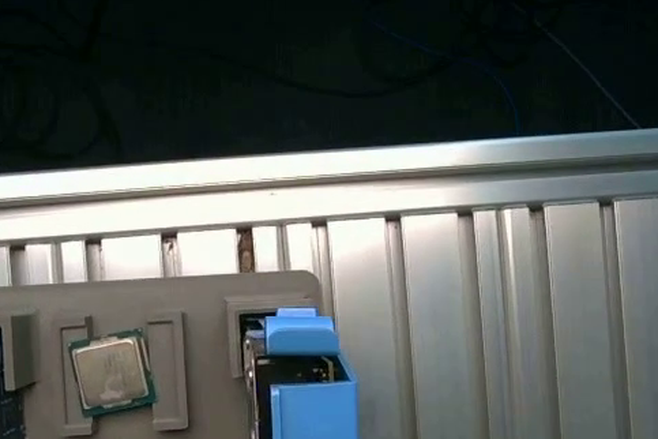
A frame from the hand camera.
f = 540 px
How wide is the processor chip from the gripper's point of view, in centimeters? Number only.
3.6
